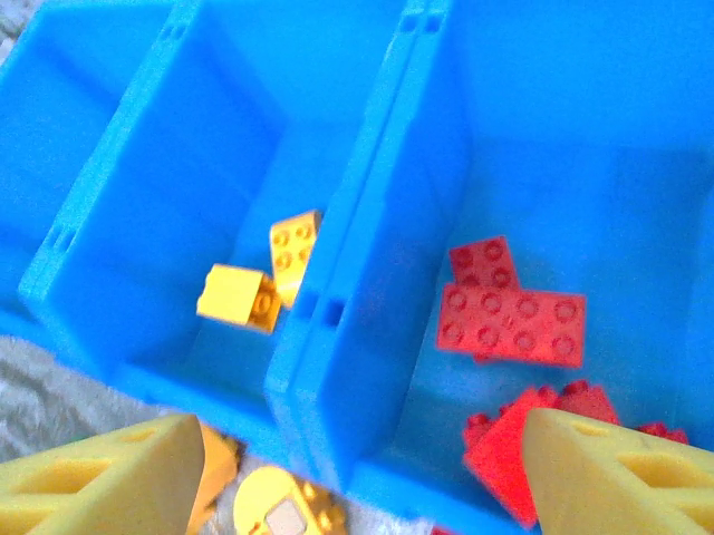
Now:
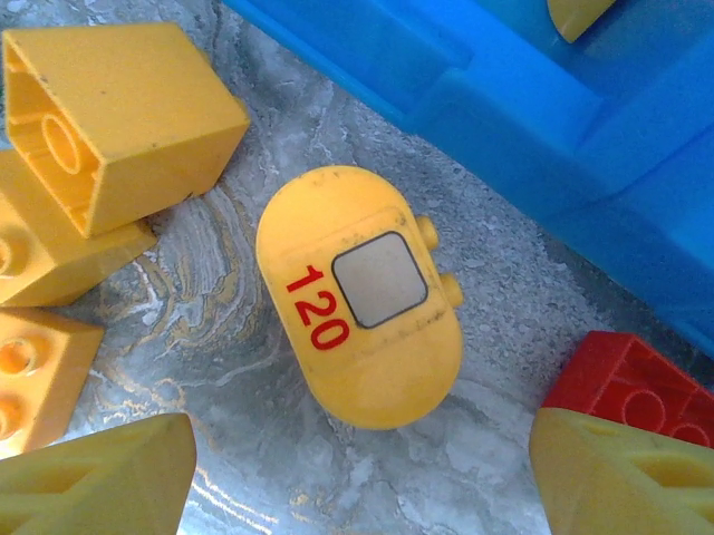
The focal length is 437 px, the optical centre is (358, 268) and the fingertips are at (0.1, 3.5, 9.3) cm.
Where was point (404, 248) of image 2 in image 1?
[292, 506]
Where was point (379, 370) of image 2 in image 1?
out of view
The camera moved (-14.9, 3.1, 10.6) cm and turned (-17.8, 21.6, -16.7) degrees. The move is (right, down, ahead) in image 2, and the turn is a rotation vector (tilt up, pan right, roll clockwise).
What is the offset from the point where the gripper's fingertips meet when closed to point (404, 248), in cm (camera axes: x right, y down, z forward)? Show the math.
In image 1: (292, 506)
Lens distortion: small
Corrected for the turn = (292, 506) rotated by (17.8, -21.6, 16.7) degrees = (70, 321)
Parallax in x = 70 - 404 = -334 px
Pixels from centre = 70 - 358 = -288 px
Depth = (focal length * move right - pixels from centre * move ahead) / parallax = (437 * (-14.9) - (-288) * 10.6) / (-334) = (-6511.3 - (-3052.8)) / (-334) = -3458.5 / (-334) = 10.4 cm
Right of the camera = (x - centre x) * depth / focal length = (404 - 358) * 10.4 / 437 = 1.1 cm
Down from the camera = (y - centre y) * depth / focal length = (248 - 268) * 10.4 / 437 = -0.5 cm
Offset = (right, down, depth) - fingertips = (1.1, -0.5, 10.4) - (0.1, 3.5, 9.3) = (1.0, -4.0, 1.1) cm
If I closed now, would that point be between the fingertips? no
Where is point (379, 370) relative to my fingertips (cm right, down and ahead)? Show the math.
In image 1: out of view, so can't triangulate
Estimated depth: about 10.0 cm
Right of the camera = (x - centre x) * depth / focal length = (379 - 358) * 10.0 / 437 = 0.5 cm
Down from the camera = (y - centre y) * depth / focal length = (370 - 268) * 10.0 / 437 = 2.3 cm
Offset = (right, down, depth) - fingertips = (0.5, 2.3, 10.0) - (0.1, 3.5, 9.3) = (0.4, -1.2, 0.7) cm
If I closed now, would that point be between the fingertips? maybe
